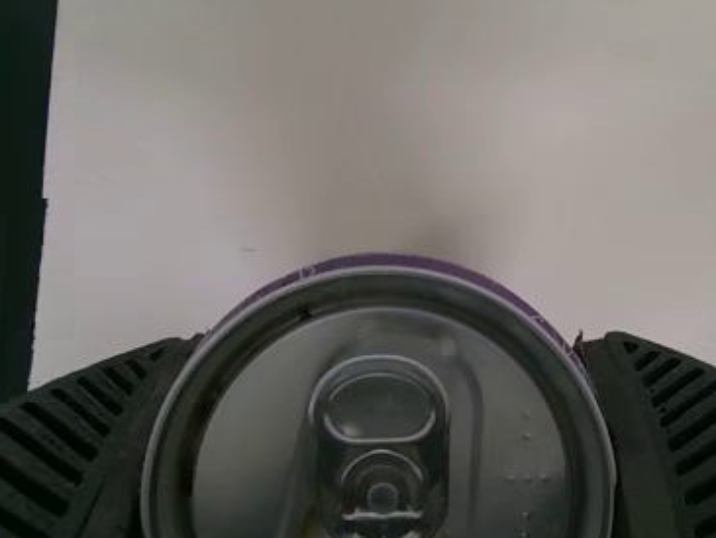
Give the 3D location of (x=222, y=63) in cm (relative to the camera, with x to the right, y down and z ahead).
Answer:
(-4.0, -6.1, 24.0)

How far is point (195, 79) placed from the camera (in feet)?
0.79

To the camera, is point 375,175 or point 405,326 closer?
point 405,326

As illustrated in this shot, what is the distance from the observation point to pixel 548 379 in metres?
0.09

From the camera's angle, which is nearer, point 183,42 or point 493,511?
point 493,511

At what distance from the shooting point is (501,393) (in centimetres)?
8.6

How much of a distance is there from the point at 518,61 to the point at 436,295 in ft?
0.57

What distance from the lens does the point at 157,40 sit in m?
0.24

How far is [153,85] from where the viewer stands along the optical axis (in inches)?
9.44

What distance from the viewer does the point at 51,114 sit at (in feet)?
0.79

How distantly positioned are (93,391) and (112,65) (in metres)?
0.16

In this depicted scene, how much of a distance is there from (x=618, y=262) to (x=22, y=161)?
0.18 m

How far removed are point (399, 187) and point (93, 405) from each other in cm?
15.3

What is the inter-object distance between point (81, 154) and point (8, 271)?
41 millimetres

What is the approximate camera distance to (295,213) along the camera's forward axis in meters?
0.24

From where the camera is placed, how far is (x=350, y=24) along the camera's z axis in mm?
240

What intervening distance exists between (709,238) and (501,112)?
3.13 inches

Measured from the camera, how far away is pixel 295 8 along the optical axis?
0.788 feet

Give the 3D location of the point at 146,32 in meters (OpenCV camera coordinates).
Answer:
(-0.062, -0.070, 0.240)

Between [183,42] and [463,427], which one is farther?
[183,42]

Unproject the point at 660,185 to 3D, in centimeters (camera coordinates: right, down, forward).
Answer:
(9.8, -2.7, 24.1)
